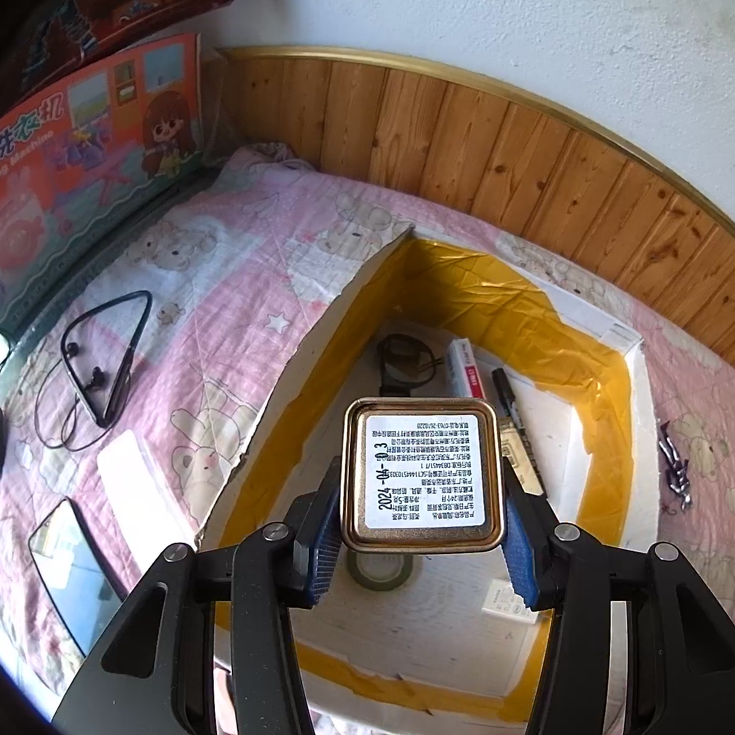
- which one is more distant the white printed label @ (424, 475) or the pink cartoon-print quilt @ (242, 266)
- the pink cartoon-print quilt
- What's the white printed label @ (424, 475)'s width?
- about 0.03 meters
